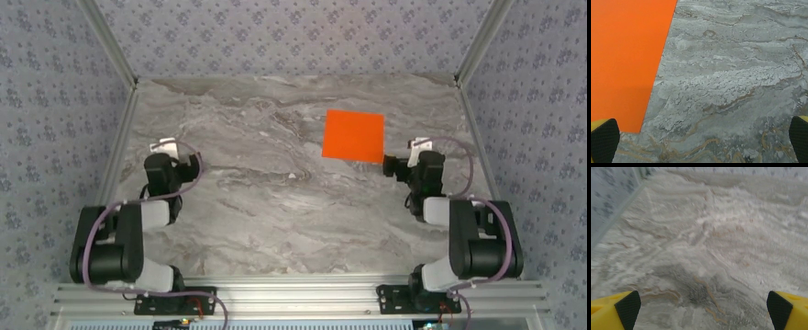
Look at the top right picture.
Figure out whether the sheet @ x=605, y=56 lies left or right of the hand.
left
Distance of the sheet @ x=605, y=56 from the lens (centimetres)?
19.7
